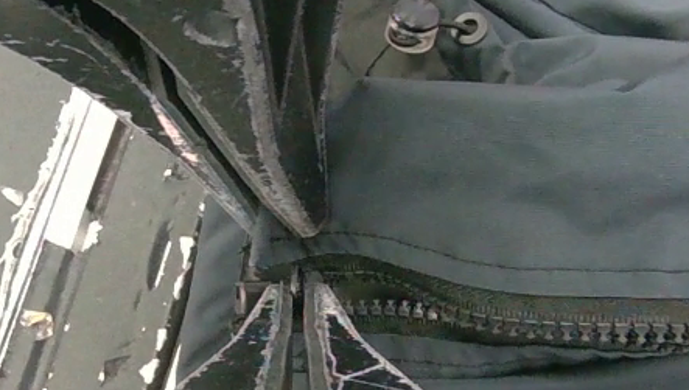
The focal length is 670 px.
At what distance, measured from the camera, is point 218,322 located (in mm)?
244

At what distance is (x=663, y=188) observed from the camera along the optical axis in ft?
0.452

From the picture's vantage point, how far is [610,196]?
0.139 m

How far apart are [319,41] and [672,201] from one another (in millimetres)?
78

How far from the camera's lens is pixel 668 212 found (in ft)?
0.456

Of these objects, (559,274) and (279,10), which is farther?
(559,274)

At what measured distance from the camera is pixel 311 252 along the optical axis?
0.157 meters

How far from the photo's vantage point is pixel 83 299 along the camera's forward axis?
253 millimetres

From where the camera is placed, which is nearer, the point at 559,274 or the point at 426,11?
the point at 559,274

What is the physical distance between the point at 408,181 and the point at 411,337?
38 mm

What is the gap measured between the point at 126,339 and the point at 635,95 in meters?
0.194

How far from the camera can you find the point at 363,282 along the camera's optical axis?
6.17 inches

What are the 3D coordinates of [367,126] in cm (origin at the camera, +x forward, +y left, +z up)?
(15.7, -0.5, 1.6)

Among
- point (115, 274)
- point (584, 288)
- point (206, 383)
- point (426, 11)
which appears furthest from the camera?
point (115, 274)

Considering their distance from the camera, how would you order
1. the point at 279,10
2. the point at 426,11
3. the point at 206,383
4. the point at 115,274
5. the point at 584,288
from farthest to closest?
1. the point at 115,274
2. the point at 426,11
3. the point at 584,288
4. the point at 279,10
5. the point at 206,383

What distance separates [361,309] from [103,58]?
83 mm

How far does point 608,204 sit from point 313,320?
6.6cm

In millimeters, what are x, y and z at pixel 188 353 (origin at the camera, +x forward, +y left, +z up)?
(240, 57, -58)

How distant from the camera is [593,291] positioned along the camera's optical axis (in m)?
0.140

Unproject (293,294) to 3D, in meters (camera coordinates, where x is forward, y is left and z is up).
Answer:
(0.136, 0.011, -0.020)

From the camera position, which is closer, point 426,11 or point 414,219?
point 414,219

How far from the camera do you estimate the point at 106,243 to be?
25.9 centimetres

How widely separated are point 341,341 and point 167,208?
0.174 m
